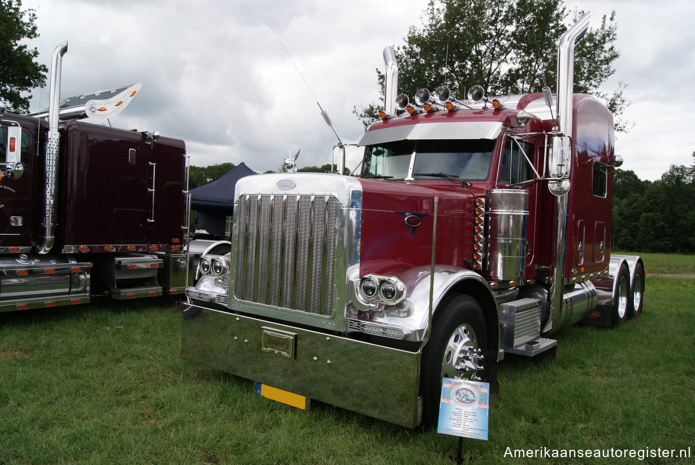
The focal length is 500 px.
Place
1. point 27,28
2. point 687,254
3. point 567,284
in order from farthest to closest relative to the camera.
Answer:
point 687,254
point 27,28
point 567,284

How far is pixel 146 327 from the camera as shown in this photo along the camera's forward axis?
22.0ft

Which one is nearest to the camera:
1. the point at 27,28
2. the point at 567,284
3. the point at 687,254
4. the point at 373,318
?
the point at 373,318

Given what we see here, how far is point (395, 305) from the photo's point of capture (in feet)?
11.4

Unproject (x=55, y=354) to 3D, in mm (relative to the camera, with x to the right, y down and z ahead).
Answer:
(-3089, 1286, 5316)

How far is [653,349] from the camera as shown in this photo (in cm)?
617

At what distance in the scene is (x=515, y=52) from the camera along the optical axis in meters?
17.3

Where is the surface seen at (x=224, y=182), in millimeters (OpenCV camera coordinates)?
(-3350, -1361, 13742)

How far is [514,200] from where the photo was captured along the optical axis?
457 centimetres

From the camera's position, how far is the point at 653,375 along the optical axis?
5.12m

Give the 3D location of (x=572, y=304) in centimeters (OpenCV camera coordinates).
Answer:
(273, 87, 609)

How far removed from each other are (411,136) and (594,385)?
2.95m

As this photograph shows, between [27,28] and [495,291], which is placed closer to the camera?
[495,291]

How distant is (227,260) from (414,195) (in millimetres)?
1728

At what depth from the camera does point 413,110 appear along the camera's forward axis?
211 inches

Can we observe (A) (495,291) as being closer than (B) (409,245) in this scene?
No

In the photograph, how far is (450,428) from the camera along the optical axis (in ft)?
9.87

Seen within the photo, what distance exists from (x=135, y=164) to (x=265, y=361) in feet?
16.8

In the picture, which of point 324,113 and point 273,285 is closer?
point 273,285

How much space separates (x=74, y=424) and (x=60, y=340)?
2734 mm

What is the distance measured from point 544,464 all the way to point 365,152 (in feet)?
11.7

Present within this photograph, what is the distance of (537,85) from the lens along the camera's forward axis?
17422 mm

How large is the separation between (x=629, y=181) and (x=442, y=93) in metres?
84.0
